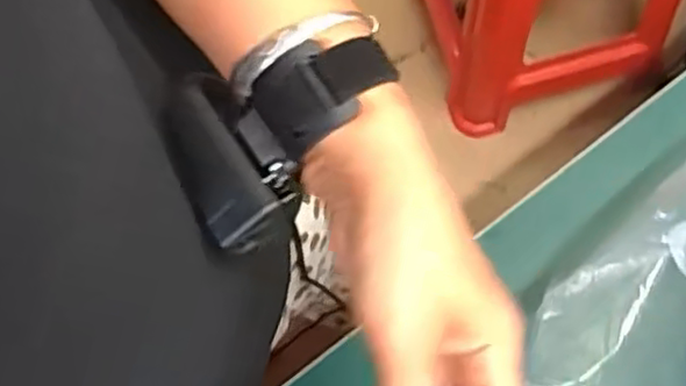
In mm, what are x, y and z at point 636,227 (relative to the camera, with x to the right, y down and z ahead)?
(173, 20, 431)

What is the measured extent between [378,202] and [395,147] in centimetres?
2.2

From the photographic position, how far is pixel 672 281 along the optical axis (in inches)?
21.41

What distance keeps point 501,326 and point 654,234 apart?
180 millimetres

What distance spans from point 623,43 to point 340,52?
3.289 ft

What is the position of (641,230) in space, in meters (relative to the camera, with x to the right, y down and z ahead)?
(0.174, 0.022, 0.427)

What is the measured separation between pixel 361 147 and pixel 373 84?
25 millimetres

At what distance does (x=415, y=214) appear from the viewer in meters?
0.28

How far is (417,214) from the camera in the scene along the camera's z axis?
28.3cm

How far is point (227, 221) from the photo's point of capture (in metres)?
0.32

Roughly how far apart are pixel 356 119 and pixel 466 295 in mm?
79

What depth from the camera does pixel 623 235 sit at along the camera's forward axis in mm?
433

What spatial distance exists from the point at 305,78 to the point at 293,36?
1.7cm

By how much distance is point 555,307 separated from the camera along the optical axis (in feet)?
1.47

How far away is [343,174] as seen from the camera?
0.29 m

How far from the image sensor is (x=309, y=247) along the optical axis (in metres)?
0.63

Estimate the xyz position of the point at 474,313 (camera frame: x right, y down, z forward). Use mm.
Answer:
(51, 46, 287)

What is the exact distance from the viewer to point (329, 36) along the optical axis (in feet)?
0.97
